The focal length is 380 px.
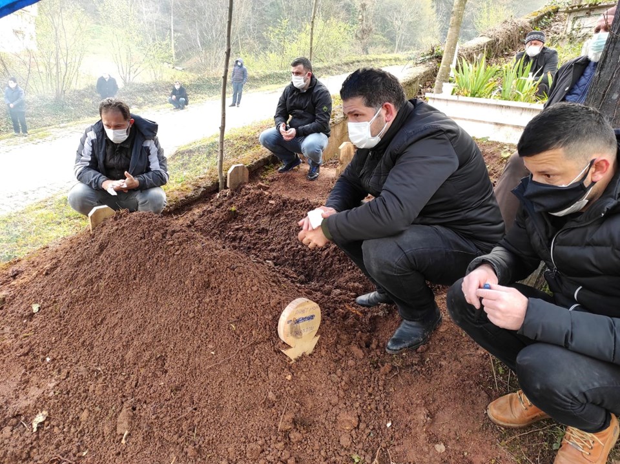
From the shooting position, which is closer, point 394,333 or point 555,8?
point 394,333

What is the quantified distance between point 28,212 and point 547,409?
21.6 ft

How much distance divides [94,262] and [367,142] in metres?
1.86

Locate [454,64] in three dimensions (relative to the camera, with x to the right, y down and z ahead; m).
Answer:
(2.51, -2.90, 6.50)

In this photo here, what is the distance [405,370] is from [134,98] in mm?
15595

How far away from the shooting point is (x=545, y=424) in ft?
5.25

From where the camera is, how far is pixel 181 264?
226cm

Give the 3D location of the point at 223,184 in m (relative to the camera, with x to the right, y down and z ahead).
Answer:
(-0.89, -0.50, 3.89)

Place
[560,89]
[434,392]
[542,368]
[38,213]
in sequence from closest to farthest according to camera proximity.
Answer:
[542,368] → [434,392] → [560,89] → [38,213]

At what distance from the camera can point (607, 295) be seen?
1.33 meters

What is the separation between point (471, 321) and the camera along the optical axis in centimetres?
156

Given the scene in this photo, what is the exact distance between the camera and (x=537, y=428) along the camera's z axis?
158 centimetres

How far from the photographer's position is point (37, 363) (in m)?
1.95

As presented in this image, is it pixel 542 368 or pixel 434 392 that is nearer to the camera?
pixel 542 368

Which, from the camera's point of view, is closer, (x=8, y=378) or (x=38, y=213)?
(x=8, y=378)

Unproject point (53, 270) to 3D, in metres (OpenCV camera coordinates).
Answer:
(-1.81, 0.27, 2.65)

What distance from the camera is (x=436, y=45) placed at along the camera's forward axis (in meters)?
8.77

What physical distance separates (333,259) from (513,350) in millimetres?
1474

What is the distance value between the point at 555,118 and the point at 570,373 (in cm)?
84

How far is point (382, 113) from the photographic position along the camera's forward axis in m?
1.90

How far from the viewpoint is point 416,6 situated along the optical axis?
2320 cm

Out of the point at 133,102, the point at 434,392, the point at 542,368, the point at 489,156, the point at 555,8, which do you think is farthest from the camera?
the point at 133,102

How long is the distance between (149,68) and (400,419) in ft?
57.4
